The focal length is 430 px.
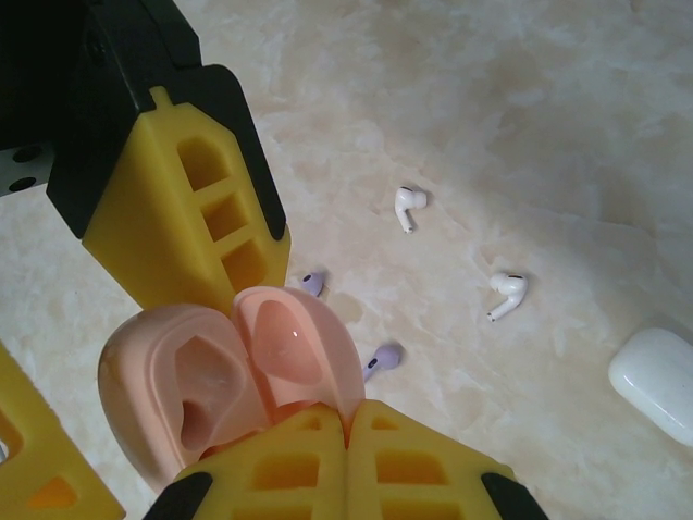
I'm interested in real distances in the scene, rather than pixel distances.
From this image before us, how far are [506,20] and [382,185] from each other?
0.539 ft

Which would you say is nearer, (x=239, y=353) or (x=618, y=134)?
(x=239, y=353)

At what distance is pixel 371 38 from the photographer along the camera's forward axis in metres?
0.362

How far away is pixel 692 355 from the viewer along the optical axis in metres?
0.224

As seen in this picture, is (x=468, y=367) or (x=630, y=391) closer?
(x=630, y=391)

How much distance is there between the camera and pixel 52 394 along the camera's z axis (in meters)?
0.345

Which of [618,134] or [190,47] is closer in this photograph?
[190,47]

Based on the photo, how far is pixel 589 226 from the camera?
274 mm

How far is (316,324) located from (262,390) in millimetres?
22

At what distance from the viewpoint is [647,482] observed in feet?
0.750

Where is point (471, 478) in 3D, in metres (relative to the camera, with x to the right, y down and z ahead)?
(0.018, 0.032, 0.062)

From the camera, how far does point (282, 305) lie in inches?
3.19

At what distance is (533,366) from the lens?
259 millimetres

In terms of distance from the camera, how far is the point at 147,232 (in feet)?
0.294

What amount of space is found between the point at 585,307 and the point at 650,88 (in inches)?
6.25

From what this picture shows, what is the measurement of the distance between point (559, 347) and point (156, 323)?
249 millimetres

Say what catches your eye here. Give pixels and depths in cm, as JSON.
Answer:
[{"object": "open pink case", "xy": [215, 392], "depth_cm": 8.2}]

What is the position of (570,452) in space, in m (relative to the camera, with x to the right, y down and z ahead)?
(0.128, 0.110, 0.242)
